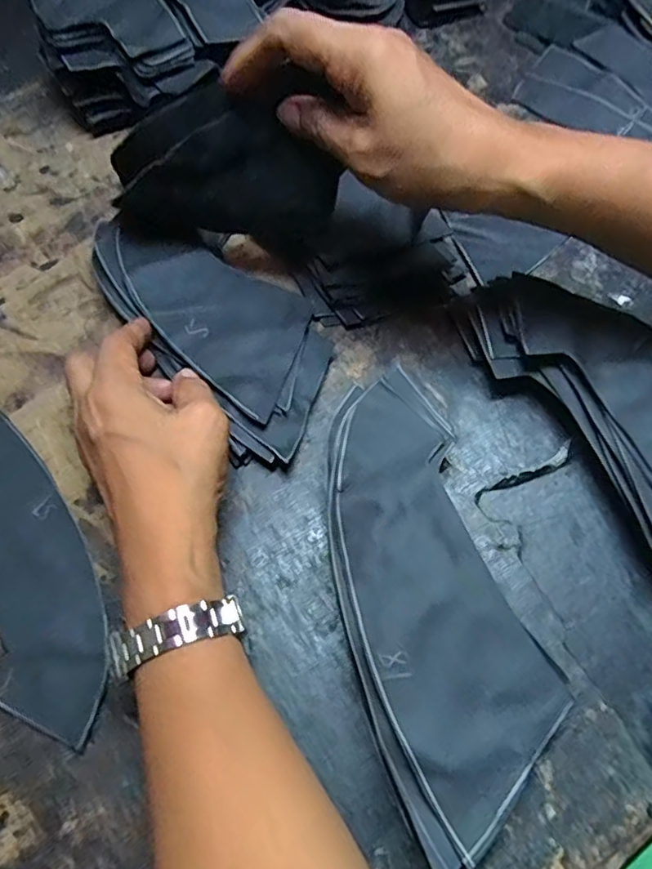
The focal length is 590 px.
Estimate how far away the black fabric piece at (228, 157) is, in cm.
32.5
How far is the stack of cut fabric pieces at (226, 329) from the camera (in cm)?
34.7
